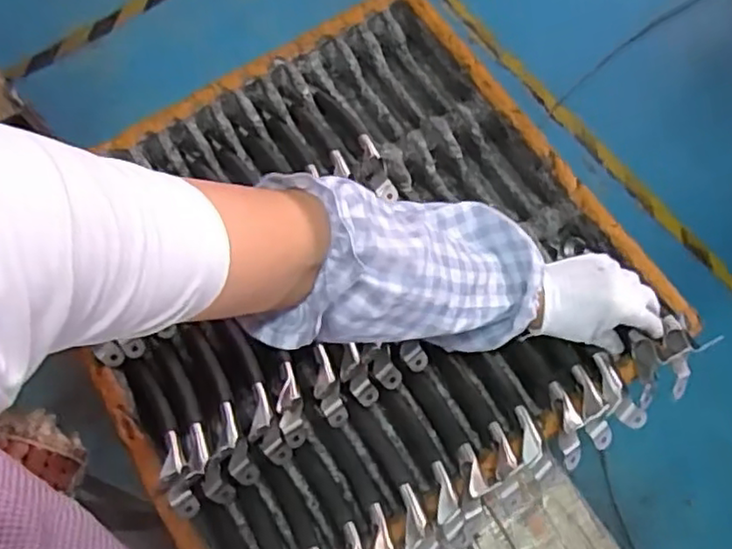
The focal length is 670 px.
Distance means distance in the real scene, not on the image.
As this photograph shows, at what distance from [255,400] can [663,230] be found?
0.987 m

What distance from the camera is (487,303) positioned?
0.532 m

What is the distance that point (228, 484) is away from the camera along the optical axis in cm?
64.3

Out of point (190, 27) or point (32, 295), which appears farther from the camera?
point (190, 27)

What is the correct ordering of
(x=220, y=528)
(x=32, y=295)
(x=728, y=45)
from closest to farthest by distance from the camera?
(x=32, y=295), (x=220, y=528), (x=728, y=45)

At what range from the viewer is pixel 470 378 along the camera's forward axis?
671mm

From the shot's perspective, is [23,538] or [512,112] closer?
[23,538]

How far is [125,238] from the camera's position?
0.275 meters

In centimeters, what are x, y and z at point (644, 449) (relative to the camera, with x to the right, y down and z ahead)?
(48.6, 30.6, 112.1)

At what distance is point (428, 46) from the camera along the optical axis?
0.845 m

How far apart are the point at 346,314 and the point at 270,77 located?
47.4cm

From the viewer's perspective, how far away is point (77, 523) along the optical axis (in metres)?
0.544

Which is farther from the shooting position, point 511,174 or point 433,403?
point 511,174

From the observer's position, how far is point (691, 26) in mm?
1524

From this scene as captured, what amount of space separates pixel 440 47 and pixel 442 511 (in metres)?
0.548

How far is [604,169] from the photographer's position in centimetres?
139.4

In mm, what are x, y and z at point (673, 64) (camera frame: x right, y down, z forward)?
(719, -487, 1543)

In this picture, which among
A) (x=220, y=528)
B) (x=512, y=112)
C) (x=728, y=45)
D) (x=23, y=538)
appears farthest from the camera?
(x=728, y=45)

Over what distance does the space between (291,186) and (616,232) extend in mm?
431

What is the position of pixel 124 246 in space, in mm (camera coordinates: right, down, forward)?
(-96, -10, 275)

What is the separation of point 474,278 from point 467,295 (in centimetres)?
1.5

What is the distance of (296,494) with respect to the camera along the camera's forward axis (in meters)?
0.654

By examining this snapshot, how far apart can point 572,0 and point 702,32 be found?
307 mm
